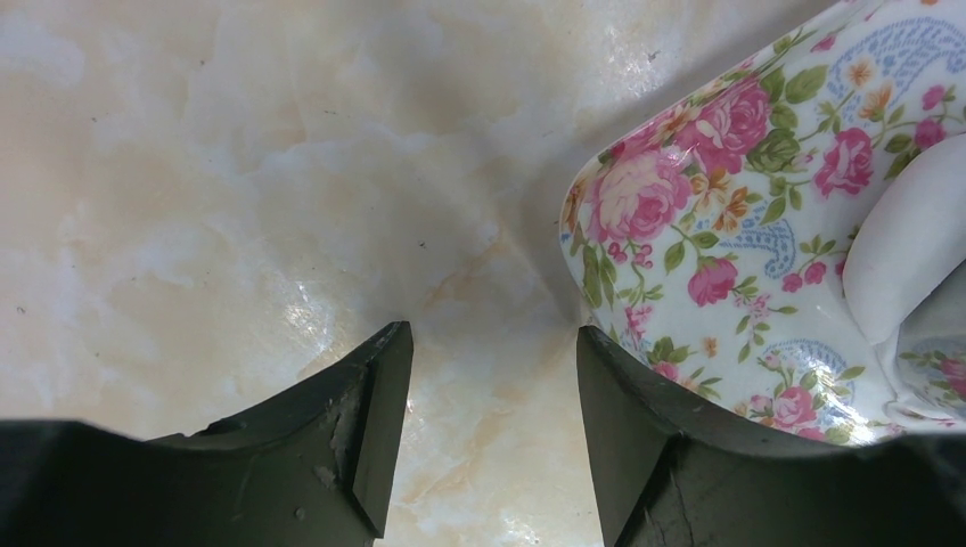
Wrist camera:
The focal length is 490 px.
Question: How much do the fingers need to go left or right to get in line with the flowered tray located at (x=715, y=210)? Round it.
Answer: right by 0.07 metres

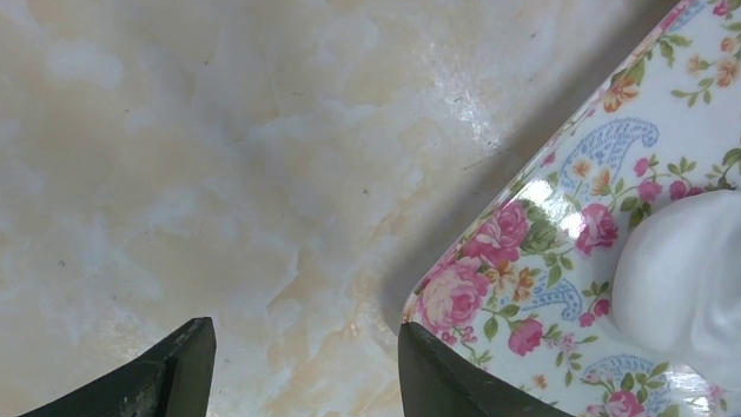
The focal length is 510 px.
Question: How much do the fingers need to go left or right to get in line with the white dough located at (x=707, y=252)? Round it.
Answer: right by 0.15 metres

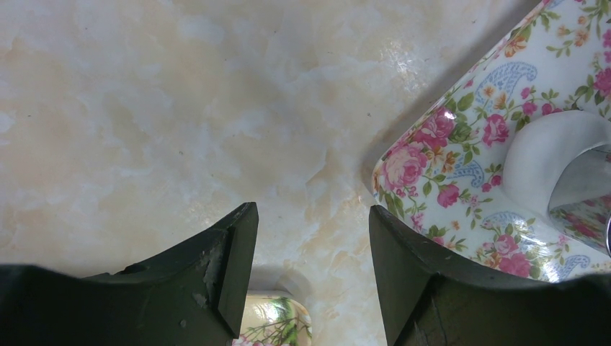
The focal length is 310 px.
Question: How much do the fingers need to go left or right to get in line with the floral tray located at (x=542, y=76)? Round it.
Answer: right by 0.14 metres

